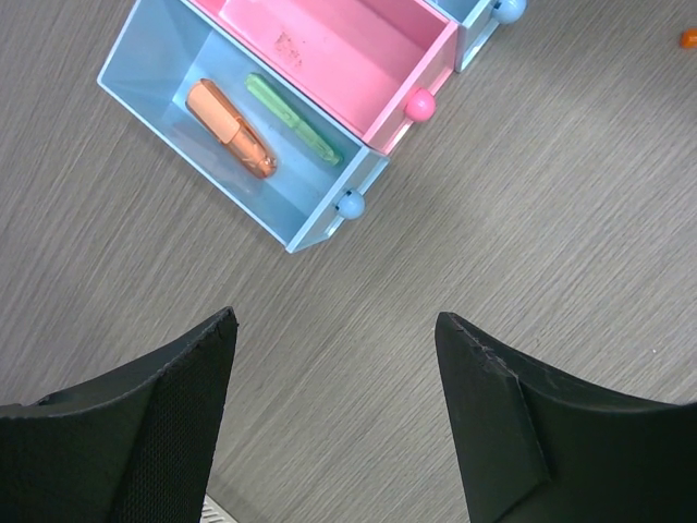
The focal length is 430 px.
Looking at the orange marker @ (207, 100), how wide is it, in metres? Side to side, the width of the orange marker @ (207, 100) is about 0.024 metres.
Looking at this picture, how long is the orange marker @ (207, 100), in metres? The longest side of the orange marker @ (207, 100) is approximately 0.084 metres.
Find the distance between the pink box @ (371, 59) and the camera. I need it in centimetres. The z-distance from the camera to the pink box @ (371, 59) is 29.3 centimetres.
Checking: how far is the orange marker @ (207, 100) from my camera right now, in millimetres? The depth of the orange marker @ (207, 100) is 306 millimetres.
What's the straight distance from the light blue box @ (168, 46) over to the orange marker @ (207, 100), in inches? The segment joining the light blue box @ (168, 46) and the orange marker @ (207, 100) has a length of 1.6 inches.
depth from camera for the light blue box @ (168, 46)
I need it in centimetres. In camera coordinates, the light blue box @ (168, 46) has a depth of 28.8 centimetres.
